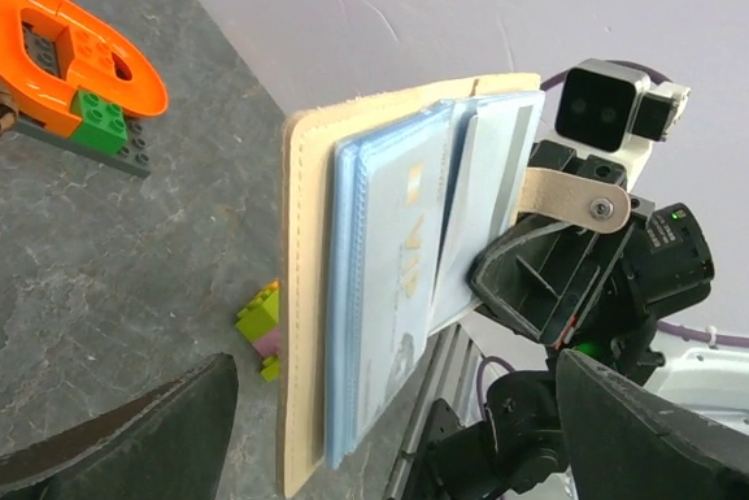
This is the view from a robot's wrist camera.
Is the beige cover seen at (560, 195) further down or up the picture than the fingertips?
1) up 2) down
1)
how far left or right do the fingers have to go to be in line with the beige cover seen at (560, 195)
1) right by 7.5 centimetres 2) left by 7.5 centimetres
1)
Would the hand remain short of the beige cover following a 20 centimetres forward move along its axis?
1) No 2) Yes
1)
